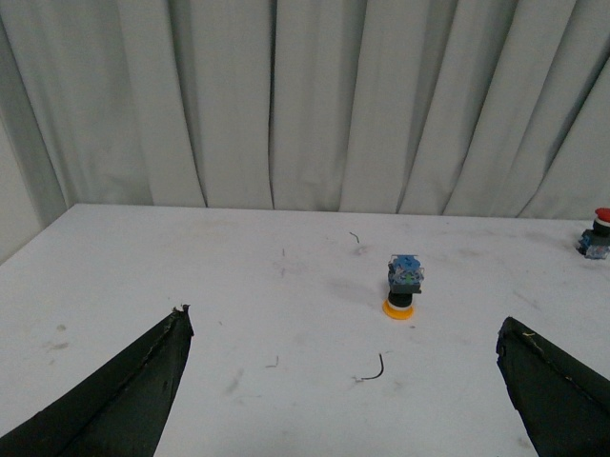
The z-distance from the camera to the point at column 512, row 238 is 25 in.
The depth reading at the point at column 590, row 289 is 21 in.
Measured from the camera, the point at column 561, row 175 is 25 in away.
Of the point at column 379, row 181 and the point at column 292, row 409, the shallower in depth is the point at column 292, row 409.
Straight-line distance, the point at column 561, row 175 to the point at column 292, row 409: 24 in.
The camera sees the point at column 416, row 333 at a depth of 18 in.
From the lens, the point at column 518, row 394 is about 4 in away.
